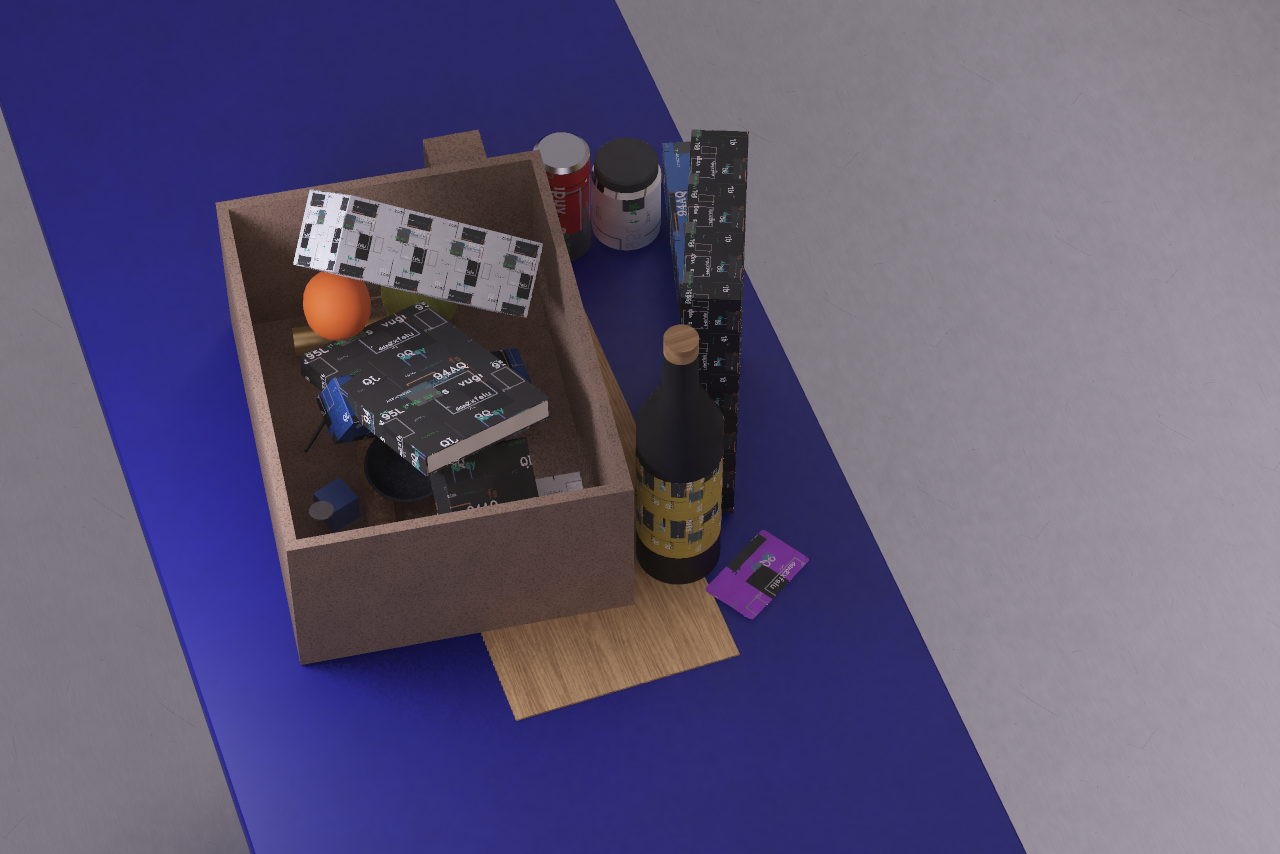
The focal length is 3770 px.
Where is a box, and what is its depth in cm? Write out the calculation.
Position in the image: (417, 253)
Edges: (302, 225), (534, 280)
Span in the image = sqrt((534 - 302)**2 + (280 - 225)**2) = 238 px
Physical span ~ 21.6 cm
Distance = focal length * physical span / span in the image = 3770 * 21.6 / 238 = 342.2 cm
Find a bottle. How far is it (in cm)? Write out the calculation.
Position in the image: (679, 469)
Edges: (636, 455), (722, 455)
Span in the image = 722 - 636 = 86 px
Physical span ~ 7.4 cm
Distance = focal length * physical span / span in the image = 3770 * 7.4 / 86 = 324.4 cm
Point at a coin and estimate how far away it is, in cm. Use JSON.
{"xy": [321, 510], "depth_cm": 337.6}
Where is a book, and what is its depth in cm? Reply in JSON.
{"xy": [427, 388], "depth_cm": 332.6}
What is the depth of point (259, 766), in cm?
325.3
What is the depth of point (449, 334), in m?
3.391
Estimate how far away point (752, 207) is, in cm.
486.1
